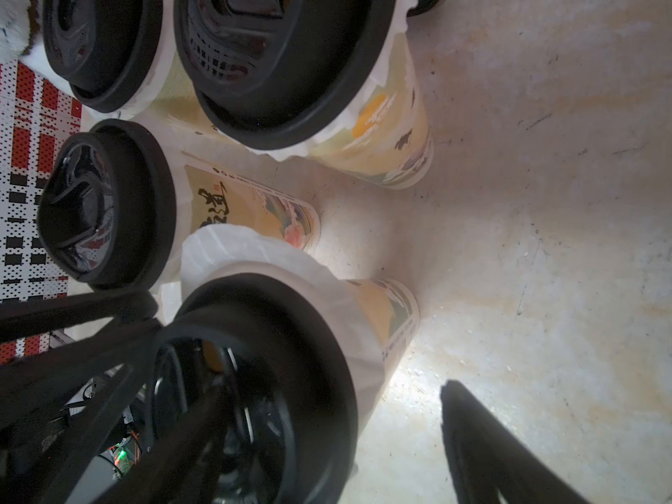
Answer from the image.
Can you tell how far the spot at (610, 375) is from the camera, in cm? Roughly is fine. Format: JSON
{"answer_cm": 19}
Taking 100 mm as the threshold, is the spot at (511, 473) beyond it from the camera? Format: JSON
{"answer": false}
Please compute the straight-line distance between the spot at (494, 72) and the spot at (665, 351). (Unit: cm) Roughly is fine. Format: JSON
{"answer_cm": 21}
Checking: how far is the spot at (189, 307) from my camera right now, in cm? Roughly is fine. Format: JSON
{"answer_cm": 11}
